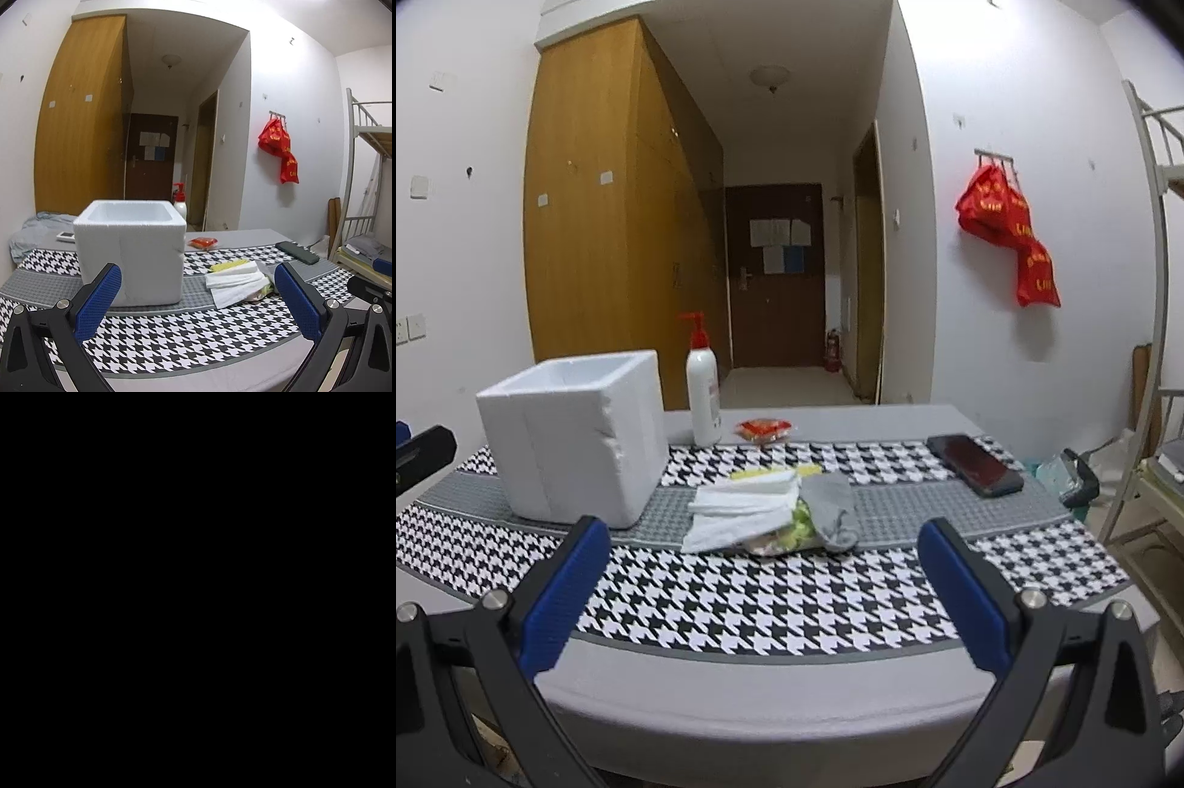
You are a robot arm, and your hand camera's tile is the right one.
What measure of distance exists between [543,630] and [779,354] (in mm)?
4080

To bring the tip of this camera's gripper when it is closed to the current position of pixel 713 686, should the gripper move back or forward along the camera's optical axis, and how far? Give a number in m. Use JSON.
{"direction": "forward", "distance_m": 0.062}

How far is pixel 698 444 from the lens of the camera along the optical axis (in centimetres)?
54.8

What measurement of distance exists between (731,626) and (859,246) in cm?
290.7

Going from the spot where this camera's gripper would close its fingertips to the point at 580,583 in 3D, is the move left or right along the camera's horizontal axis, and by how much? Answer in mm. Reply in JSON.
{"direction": "left", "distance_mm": 47}

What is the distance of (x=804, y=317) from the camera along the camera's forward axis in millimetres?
3989

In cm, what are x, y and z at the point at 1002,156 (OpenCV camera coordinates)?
(92.8, -102.4, 115.5)

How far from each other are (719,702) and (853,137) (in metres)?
3.320

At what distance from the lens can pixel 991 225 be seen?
117.6 centimetres

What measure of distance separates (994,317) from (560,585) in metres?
1.636

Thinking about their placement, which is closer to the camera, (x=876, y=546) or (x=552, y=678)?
(x=552, y=678)

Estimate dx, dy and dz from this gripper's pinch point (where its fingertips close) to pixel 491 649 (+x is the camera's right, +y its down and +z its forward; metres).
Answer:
(-0.048, 0.006, -0.087)

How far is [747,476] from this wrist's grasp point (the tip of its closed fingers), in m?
0.323

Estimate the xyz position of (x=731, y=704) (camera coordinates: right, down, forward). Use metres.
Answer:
(-0.033, 0.199, 0.175)

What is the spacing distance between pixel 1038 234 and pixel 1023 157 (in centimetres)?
35.6

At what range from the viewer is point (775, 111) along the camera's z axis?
8.600ft

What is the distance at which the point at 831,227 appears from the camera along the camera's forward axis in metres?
3.686

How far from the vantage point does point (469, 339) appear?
3.456 ft

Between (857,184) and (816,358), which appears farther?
(816,358)

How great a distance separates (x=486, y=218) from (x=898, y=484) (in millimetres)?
1778

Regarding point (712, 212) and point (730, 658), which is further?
point (712, 212)

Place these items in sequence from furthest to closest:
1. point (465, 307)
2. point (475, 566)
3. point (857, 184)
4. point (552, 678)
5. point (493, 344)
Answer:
point (857, 184)
point (493, 344)
point (465, 307)
point (475, 566)
point (552, 678)

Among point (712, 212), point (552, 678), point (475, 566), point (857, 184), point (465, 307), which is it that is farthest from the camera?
point (712, 212)

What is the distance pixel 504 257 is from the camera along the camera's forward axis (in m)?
1.223

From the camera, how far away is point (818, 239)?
3737mm

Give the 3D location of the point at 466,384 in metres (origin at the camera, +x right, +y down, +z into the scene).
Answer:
(-1.260, -0.057, 1.047)

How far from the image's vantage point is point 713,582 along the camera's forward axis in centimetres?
28.9
